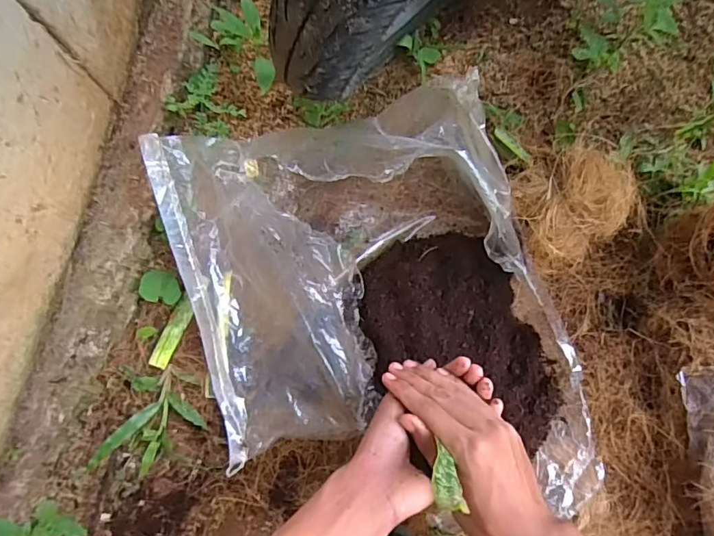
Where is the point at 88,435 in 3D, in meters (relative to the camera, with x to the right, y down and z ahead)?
(-0.276, 0.173, 0.532)

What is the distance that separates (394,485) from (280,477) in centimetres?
18.0

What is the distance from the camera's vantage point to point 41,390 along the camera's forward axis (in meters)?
0.503

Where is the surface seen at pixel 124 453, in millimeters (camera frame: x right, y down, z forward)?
(-238, 192, 529)

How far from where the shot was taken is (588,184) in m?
0.482

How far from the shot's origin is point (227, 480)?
520mm

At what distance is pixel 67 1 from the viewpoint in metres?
0.494

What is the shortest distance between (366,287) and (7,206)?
1.066 ft

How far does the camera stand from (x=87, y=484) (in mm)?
522

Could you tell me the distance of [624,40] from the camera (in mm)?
619

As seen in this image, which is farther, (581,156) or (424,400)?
(581,156)

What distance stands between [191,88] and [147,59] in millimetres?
130

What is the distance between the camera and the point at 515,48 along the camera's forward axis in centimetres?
62.3

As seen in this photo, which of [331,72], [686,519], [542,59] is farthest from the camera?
[542,59]

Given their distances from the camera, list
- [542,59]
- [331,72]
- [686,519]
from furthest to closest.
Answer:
[542,59]
[686,519]
[331,72]

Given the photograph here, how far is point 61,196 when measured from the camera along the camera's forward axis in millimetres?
517

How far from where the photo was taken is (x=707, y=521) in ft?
1.414

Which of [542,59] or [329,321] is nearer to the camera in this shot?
[329,321]

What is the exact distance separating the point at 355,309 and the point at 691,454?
35.1cm

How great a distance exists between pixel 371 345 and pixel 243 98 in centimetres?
32.5

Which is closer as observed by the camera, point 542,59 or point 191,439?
point 191,439

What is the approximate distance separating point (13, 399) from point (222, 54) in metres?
0.421

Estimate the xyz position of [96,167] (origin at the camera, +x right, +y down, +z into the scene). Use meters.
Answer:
(-0.273, -0.105, 0.559)
